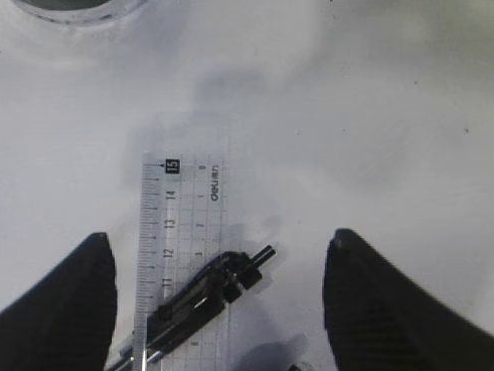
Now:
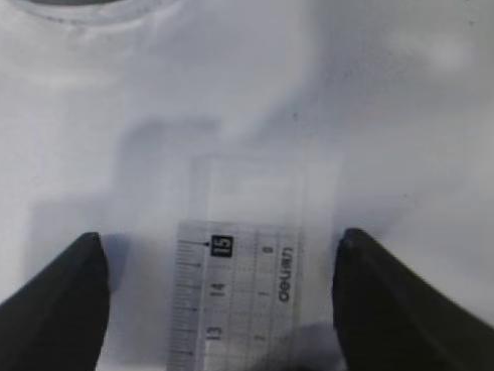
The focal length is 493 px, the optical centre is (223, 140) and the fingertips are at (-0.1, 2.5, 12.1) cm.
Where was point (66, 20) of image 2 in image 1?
[62, 21]
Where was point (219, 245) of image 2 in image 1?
[170, 166]
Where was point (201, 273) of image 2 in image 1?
[159, 185]
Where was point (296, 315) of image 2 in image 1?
[223, 209]
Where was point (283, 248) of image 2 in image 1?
[212, 166]
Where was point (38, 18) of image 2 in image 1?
[44, 21]
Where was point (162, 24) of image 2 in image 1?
[126, 26]
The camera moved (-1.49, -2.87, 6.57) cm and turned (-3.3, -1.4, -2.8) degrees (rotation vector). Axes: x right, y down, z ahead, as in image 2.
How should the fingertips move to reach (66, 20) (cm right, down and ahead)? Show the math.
Match in image 1: (62, 21)
Lens distortion: small
Without the rotation = (62, 21) rotated by (3.3, 1.4, 2.8) degrees = (79, -16)
Shift in y = -16 - 20 = -36 px
Pixels from centre = -16 - 140 = -156 px
Depth = (focal length × move down - pixels from centre × move ahead) / shift = (493 × (-2.87) - (-156) × 6.57) / (-36) = (-1414.91 - (-1024.92)) / (-36) = -389.99 / (-36) = 10.8 cm
Right of the camera = (x - centre x) × depth / focal length = (66 - 223) × 10.8 / 493 = -3.4 cm
Down from the camera = (y - centre y) × depth / focal length = (20 - 140) × 10.8 / 493 = -2.6 cm
Offset = (right, down, depth) - fingertips = (-3.4, -2.6, 10.8) - (-0.1, 2.5, 12.1) = (-3.3, -5.1, -1.3) cm
If I closed now, would that point be between the fingertips? no
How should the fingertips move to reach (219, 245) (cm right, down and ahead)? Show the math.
Match in image 1: (170, 166)
Lens distortion: small
Without the rotation = (170, 166) rotated by (3.3, 1.4, 2.8) degrees = (182, 135)
Shift in y = 135 - 245 = -110 px
Pixels from centre = 135 - 140 = -5 px
Depth = (focal length × move down - pixels from centre × move ahead) / shift = (493 × (-2.87) - (-5) × 6.57) / (-110) = (-1414.91 - (-32.85)) / (-110) = -1382.06 / (-110) = 12.6 cm
Right of the camera = (x - centre x) × depth / focal length = (219 - 223) × 12.6 / 493 = -0.1 cm
Down from the camera = (y - centre y) × depth / focal length = (245 - 140) × 12.6 / 493 = 2.7 cm
Offset = (right, down, depth) - fingertips = (-0.1, 2.7, 12.6) - (-0.1, 2.5, 12.1) = (0.0, 0.2, 0.5) cm
If I closed now, would that point be between the fingertips? yes
